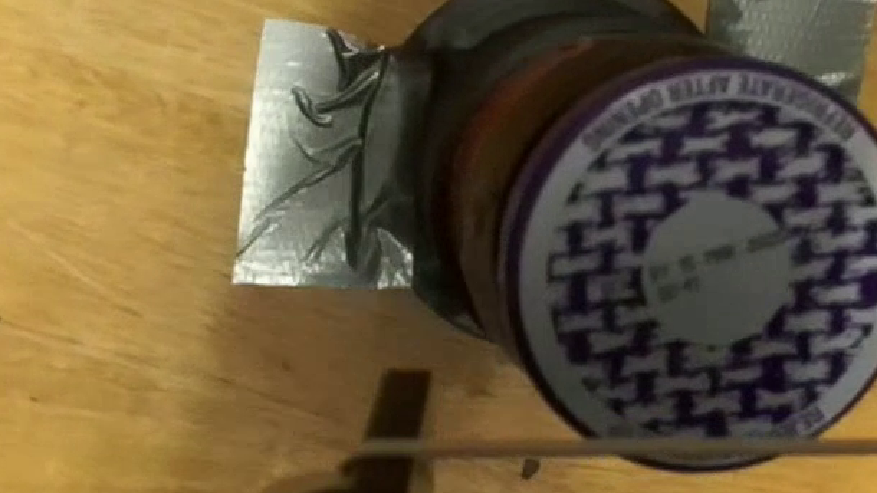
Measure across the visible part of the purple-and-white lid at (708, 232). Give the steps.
Physical size ≈ 5.7 cm
Edges: (708, 59), (708, 436)
Apparent size = 436 − 59 = 377 px
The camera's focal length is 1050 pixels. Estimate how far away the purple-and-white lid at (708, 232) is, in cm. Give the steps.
Depth = focal length × physical size / apparent size = 1050 × 5.7 / 377 = 15.9 cm
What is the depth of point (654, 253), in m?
0.156
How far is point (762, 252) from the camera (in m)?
0.158
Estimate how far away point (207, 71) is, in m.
0.270
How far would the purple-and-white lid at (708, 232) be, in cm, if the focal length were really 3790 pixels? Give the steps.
Depth = focal length × physical size / apparent size = 3790 × 5.7 / 377 = 57.3 cm
